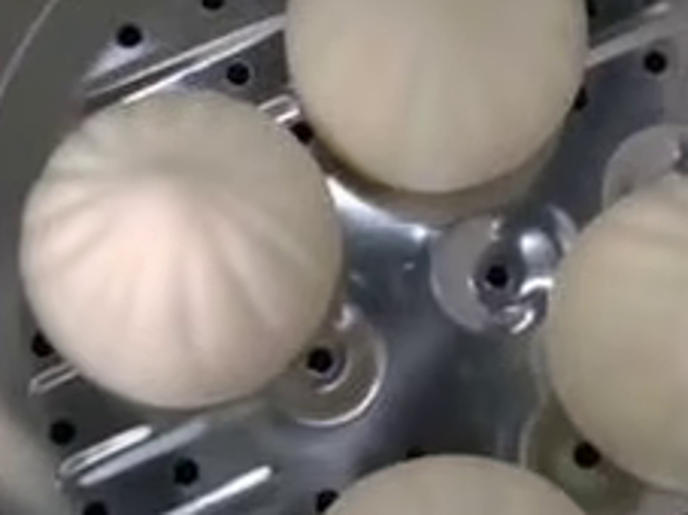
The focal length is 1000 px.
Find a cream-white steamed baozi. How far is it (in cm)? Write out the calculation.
Pixel: (183, 225)
Edge pixels: (57, 148), (301, 348)
Apparent span = sqrt((301 - 57)^2 + (348 - 148)^2) = 315 px
Actual span: about 7.2 cm
Depth = focal length * actual span / apparent span = 1000 * 7.2 / 315 = 22.9 cm
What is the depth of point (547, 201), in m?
0.26
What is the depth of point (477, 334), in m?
0.26
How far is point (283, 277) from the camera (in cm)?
22.8
